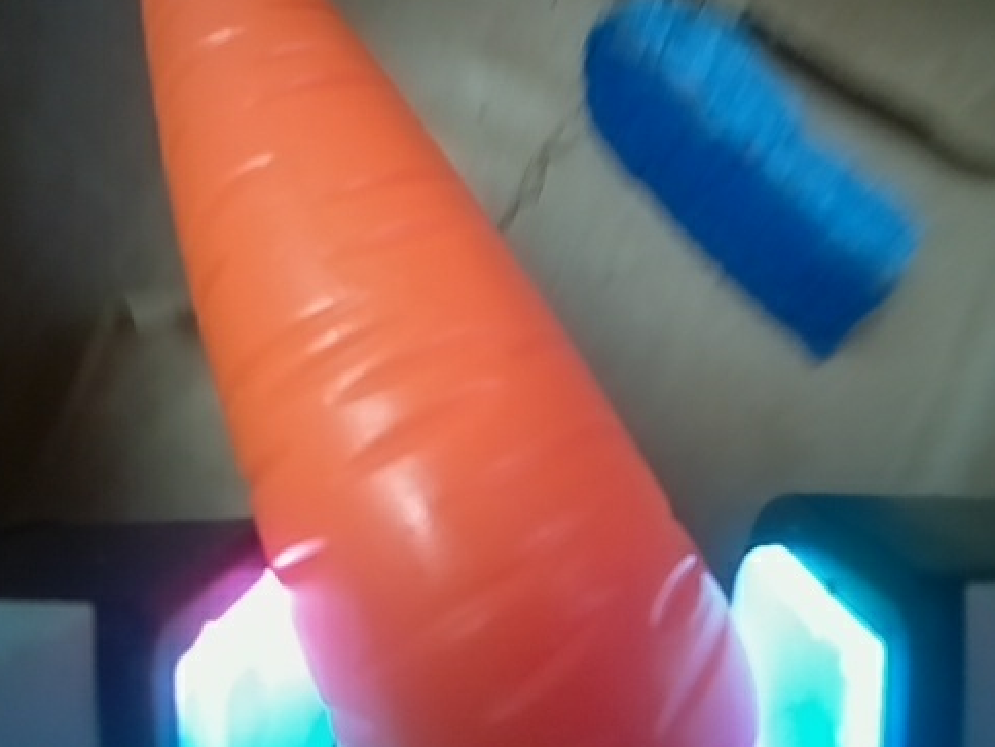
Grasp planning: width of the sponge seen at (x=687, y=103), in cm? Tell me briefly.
Approximately 3.0 cm.
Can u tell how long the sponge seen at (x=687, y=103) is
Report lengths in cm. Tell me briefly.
Around 6.9 cm long.
